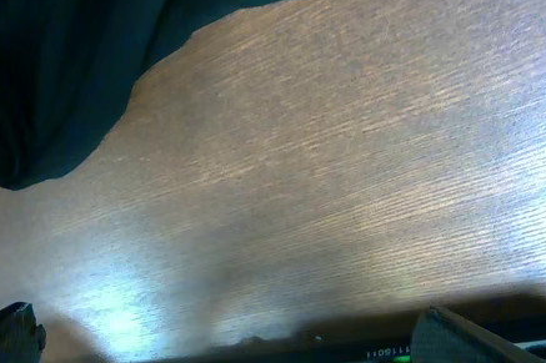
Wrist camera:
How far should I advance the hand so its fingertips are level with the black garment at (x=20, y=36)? About 251 mm.
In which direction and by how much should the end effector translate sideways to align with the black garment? Left: 159 mm.
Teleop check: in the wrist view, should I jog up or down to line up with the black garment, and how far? Up: 41 mm.
